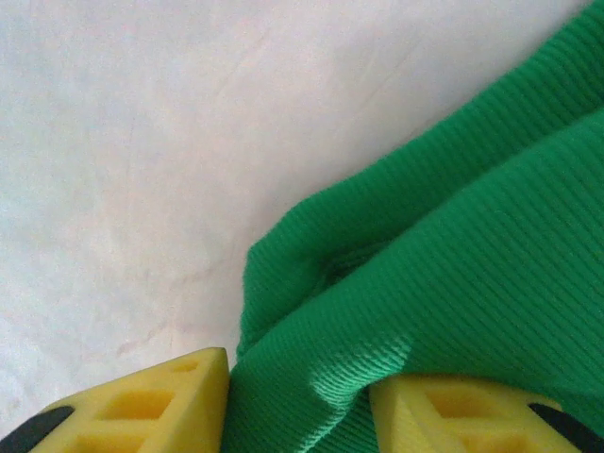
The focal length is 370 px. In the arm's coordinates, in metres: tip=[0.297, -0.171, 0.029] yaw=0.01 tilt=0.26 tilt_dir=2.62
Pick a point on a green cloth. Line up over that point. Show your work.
Green cloth: at (453, 237)
Spot straight below the gripper: (299, 367)
Error right in the image ≈ 0.030 m
Error up in the image ≈ 0.040 m
Image right, in the arm's axes = (cos(yaw), sin(yaw)) = (cos(0.01), sin(0.01)) = (1.000, 0.010)
Image up, in the arm's axes = (-sin(yaw), cos(yaw)) = (-0.010, 1.000)
Move = error right · image right + error up · image up = 0.030 · (1.000, 0.010) + 0.040 · (-0.010, 1.000) = (0.030, 0.040) m
Target = tip + move = (0.297, -0.171) + (0.030, 0.040) = (0.327, -0.131) m
Length of the move = √(0.030² + 0.040²) = 0.050 m
Lined up to begin with (within 0.02 m)? 0.050 ≥ 0.02, so no
